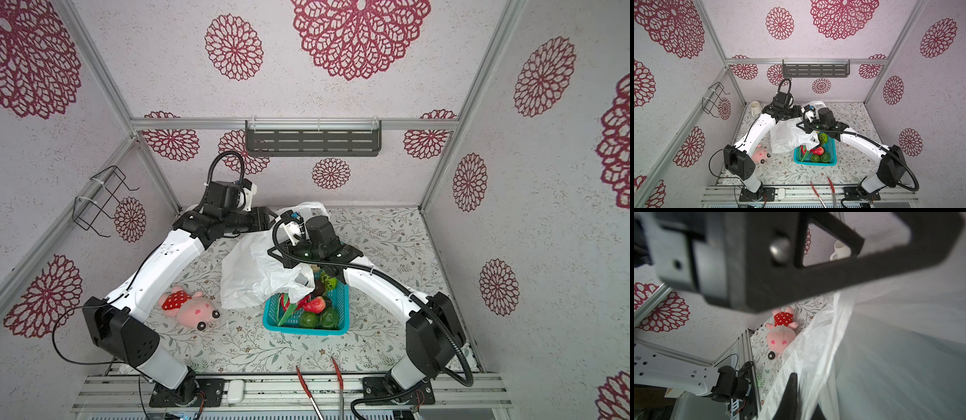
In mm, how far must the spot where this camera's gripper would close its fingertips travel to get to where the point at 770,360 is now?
410

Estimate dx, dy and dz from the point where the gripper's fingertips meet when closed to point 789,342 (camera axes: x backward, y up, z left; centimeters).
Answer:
(-30.8, -4.5, 3.1)

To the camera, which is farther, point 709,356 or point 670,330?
point 709,356

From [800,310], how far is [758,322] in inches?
11.82

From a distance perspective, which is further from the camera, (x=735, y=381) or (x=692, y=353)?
(x=692, y=353)

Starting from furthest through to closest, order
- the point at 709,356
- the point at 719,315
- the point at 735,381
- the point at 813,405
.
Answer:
the point at 709,356
the point at 719,315
the point at 735,381
the point at 813,405

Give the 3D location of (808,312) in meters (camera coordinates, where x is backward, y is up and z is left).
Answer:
(-0.493, 0.002, -0.041)

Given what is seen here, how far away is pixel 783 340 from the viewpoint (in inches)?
15.48

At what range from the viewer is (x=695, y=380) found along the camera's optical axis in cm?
29.8

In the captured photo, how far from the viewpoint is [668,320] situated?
1.618ft

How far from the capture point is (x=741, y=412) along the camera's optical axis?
15.70 inches

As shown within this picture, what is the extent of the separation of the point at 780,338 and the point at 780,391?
8.72 inches

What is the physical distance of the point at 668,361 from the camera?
10.85 inches

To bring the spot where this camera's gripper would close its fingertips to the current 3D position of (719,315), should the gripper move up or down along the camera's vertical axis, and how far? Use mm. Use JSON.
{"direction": "up", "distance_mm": 40}

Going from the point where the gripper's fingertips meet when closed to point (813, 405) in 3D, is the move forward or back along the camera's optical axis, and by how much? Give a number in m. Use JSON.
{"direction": "back", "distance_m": 0.033}

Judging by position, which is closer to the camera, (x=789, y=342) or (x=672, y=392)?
(x=789, y=342)

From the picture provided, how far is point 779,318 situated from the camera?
47.1 centimetres

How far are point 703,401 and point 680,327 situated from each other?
1.116ft

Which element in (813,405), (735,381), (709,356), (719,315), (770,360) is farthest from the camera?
(709,356)

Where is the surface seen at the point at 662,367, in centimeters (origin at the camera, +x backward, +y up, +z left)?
(-26.4, -11.6, 31.1)

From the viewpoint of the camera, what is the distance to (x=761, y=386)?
0.420 m

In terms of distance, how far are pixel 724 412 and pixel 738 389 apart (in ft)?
0.520

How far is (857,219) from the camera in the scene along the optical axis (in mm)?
518

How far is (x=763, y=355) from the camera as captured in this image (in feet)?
1.641

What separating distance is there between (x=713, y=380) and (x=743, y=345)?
11.42 inches

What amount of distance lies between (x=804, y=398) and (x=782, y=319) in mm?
404

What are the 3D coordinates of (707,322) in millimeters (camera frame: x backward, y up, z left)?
(-567, -46, 447)
